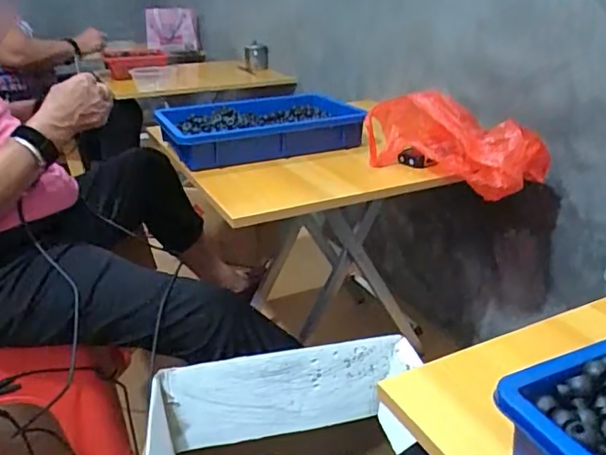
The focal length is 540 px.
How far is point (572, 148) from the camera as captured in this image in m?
1.00

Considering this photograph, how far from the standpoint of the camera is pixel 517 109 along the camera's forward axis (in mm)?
1094

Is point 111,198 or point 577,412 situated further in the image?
point 111,198

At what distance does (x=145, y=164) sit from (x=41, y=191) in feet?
1.89

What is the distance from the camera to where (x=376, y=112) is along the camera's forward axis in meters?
0.99

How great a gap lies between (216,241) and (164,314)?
2.433 feet

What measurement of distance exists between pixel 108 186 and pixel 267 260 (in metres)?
0.49

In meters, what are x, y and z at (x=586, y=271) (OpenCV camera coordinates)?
(0.504, 0.078, 0.964)

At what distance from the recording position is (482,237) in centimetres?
120.5

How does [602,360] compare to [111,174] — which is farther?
[111,174]

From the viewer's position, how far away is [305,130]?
1006 millimetres

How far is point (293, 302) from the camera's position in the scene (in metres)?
1.55

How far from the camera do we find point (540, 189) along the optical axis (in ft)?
3.59

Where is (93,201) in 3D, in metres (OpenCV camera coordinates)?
(-0.571, -0.072, 1.480)

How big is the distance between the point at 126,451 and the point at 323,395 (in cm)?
41.3

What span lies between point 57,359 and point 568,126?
3.165 feet

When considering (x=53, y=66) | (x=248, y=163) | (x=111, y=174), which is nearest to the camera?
(x=248, y=163)

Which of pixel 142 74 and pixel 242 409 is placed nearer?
pixel 242 409

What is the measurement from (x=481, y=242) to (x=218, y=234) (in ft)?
2.37

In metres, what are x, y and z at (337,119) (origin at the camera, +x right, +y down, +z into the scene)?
(0.065, -0.203, 1.016)

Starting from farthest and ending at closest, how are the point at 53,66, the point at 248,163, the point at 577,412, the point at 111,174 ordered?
the point at 53,66 > the point at 111,174 > the point at 248,163 > the point at 577,412

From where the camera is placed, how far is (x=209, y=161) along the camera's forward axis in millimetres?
990

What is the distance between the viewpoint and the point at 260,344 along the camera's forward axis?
0.89m
